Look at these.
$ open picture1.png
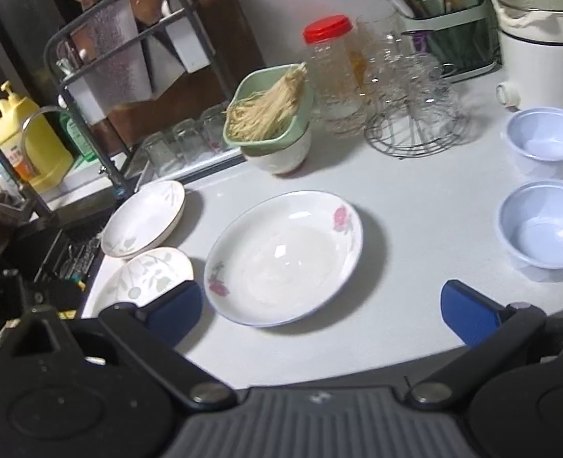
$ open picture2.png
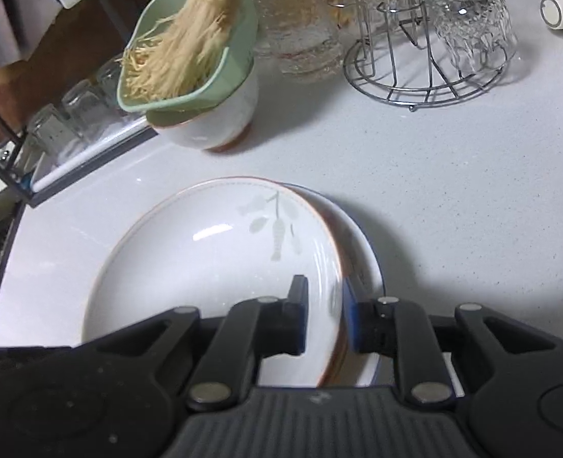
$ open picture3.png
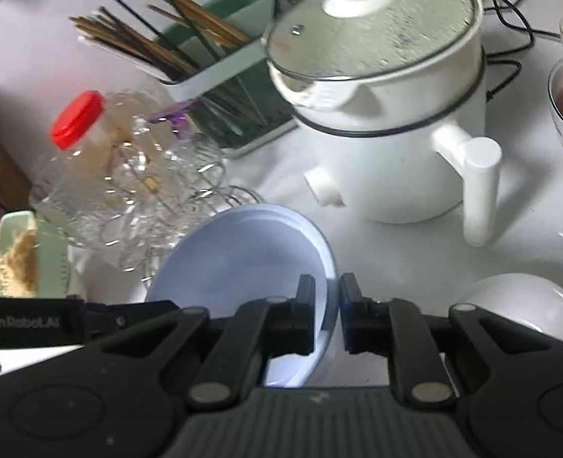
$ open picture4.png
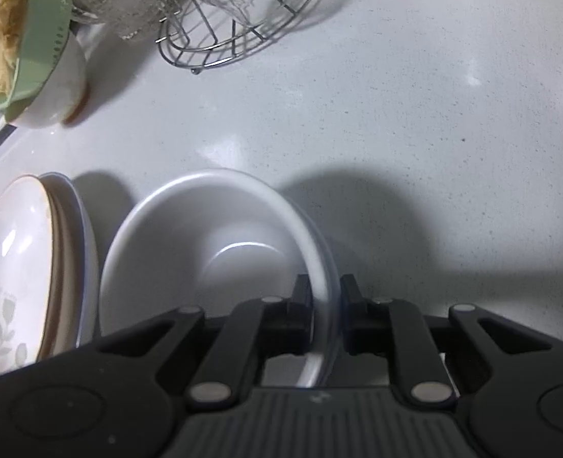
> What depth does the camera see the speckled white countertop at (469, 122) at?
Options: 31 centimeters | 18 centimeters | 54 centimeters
18 centimeters
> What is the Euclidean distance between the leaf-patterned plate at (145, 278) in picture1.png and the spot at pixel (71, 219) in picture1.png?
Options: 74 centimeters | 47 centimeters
47 centimeters
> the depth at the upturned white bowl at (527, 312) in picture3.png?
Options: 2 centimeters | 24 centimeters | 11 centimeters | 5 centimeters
24 centimeters
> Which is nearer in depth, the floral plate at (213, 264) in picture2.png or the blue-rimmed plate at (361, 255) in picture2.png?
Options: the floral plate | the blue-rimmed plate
the blue-rimmed plate
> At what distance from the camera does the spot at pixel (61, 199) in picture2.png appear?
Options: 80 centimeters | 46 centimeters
46 centimeters
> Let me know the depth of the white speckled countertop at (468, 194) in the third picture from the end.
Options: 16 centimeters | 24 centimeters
24 centimeters
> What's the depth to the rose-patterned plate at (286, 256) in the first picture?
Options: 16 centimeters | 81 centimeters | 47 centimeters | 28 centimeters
47 centimeters
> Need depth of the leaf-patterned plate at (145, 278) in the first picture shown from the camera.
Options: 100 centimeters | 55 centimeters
55 centimeters
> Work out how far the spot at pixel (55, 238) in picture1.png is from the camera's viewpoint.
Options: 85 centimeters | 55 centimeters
85 centimeters
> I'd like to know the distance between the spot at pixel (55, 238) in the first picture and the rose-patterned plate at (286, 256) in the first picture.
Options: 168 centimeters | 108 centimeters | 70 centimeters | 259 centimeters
70 centimeters
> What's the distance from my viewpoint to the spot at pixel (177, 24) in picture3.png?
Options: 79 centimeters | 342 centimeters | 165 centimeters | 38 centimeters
38 centimeters
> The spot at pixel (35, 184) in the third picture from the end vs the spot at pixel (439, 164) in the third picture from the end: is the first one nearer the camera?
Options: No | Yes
No
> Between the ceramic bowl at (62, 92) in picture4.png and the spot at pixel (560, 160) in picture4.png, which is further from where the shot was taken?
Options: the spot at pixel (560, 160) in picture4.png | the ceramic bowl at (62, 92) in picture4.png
the ceramic bowl at (62, 92) in picture4.png
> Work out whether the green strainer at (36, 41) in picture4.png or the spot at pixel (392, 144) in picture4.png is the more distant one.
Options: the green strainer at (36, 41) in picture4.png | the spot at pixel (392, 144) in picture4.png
the green strainer at (36, 41) in picture4.png
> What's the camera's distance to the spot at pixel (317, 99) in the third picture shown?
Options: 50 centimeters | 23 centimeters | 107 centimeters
23 centimeters
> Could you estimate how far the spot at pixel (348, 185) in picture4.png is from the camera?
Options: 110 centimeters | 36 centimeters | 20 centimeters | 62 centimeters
20 centimeters
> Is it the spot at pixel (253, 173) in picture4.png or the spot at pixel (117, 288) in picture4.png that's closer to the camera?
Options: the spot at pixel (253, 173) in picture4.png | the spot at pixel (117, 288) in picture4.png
the spot at pixel (117, 288) in picture4.png
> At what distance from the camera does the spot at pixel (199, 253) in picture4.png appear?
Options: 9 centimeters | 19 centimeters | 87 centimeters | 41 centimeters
19 centimeters
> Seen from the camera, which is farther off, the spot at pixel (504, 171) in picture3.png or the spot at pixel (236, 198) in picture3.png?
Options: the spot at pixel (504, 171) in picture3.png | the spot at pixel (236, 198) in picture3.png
the spot at pixel (236, 198) in picture3.png
